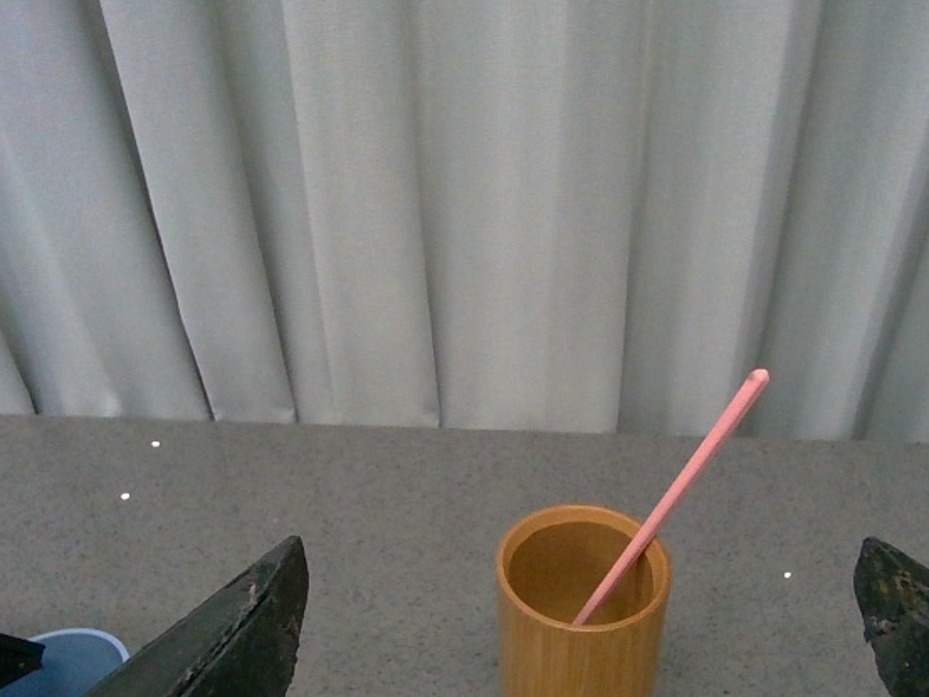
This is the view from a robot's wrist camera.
Quick check: fingertips to the blue cup located at column 81, row 657, along the approach axis, how far?
(A) 7.0 cm
(B) 3.8 cm
(C) 13.0 cm
(D) 2.1 cm
(C) 13.0 cm
Which direction and how far sideways to align the fingertips with the blue cup located at column 81, row 657?
(A) left by 20.8 cm
(B) right by 20.8 cm
(A) left by 20.8 cm
Which way, up or down in its own camera frame, should the end effector shift to point directly at the blue cup located at column 81, row 657?
(A) up
(B) down
(B) down
